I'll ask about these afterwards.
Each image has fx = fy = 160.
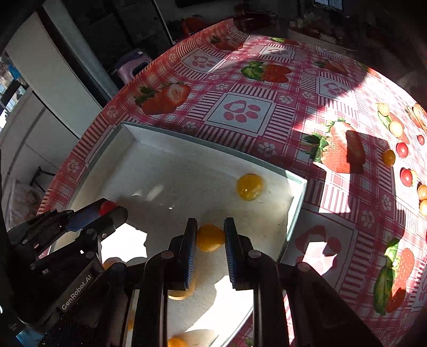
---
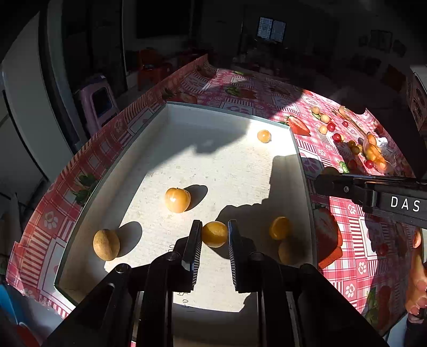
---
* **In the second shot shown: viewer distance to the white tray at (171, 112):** 255 millimeters
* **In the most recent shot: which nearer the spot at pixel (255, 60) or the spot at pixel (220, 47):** The spot at pixel (255, 60)
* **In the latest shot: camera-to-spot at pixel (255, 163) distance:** 220 millimeters
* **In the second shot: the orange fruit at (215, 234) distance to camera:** 108 millimeters
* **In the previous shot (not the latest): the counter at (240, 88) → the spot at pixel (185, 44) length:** 161 millimeters
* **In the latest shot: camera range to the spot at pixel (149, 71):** 1491 millimeters
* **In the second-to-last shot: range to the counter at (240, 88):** 213 millimeters
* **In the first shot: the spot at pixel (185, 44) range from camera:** 233 millimeters
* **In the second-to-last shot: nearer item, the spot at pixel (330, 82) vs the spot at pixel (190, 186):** The spot at pixel (190, 186)
